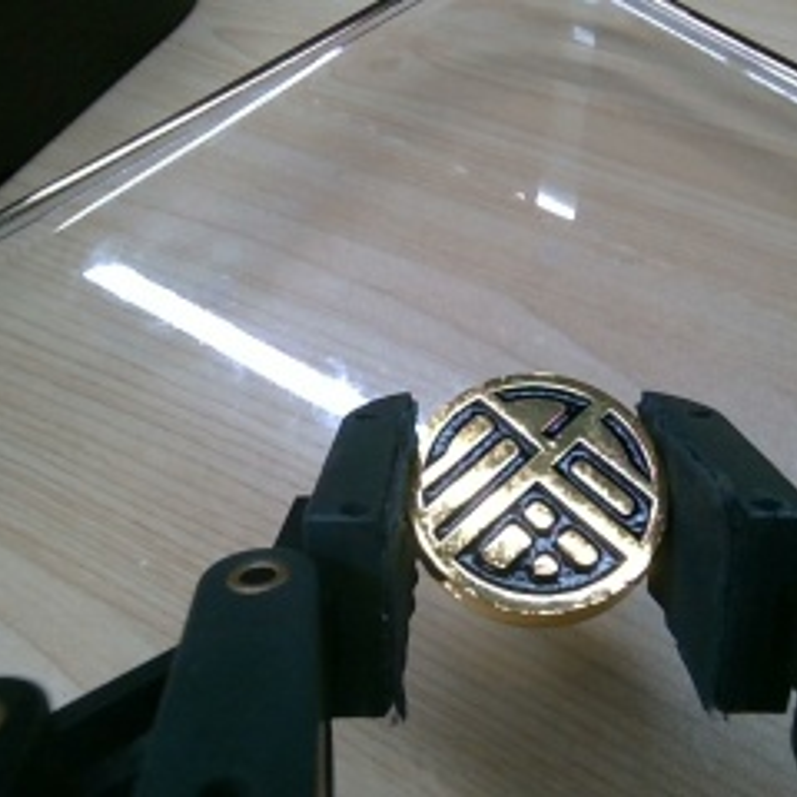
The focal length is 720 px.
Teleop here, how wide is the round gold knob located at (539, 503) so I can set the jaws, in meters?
0.029 meters

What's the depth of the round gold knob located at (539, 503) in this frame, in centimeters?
8.5 centimeters

